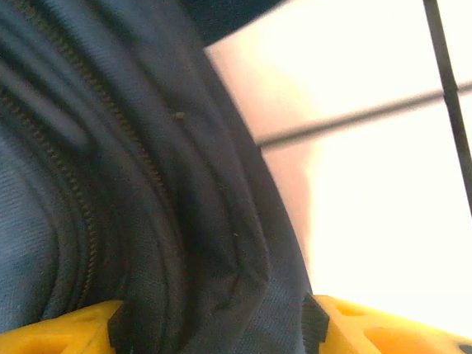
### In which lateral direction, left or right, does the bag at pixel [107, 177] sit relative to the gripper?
left

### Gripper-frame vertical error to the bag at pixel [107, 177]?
up: 0.036m

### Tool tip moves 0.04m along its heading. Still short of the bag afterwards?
no

